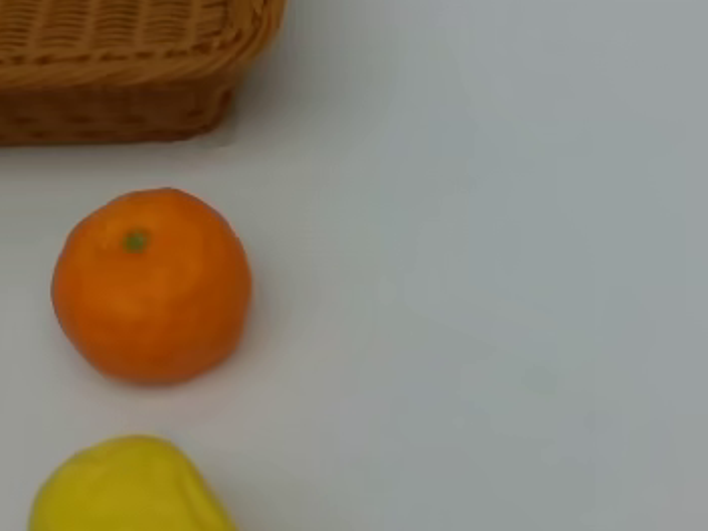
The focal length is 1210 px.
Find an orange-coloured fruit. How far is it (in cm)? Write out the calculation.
Position in the image: (149, 294)
Edge pixels: (65, 332), (239, 245)
Apparent span = √((239 - 65)² + (332 - 245)²) = 195 px
Actual span ≈ 6.9 cm
Distance from the camera = focal length × actual span / apparent span = 1210 × 6.9 / 195 = 42.8 cm
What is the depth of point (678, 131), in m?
0.525
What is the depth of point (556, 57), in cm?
56.5
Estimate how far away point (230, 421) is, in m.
0.440
